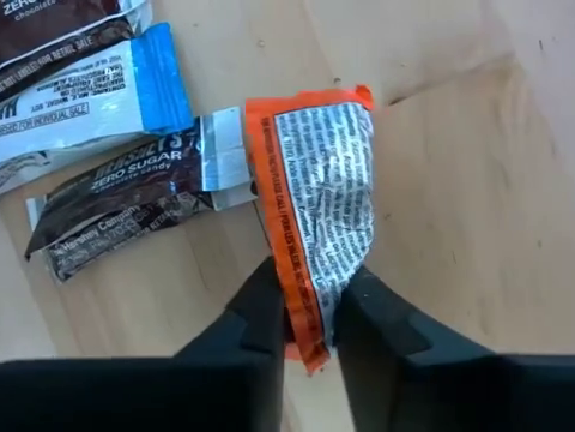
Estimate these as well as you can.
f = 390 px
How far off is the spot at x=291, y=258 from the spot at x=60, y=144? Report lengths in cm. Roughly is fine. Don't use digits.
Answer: Eight centimetres
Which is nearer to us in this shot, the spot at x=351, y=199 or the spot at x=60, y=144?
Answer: The spot at x=351, y=199
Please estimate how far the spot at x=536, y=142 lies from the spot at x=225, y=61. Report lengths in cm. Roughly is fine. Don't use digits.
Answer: Nine centimetres
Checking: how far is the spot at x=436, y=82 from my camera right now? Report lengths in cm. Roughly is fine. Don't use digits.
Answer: Ten centimetres
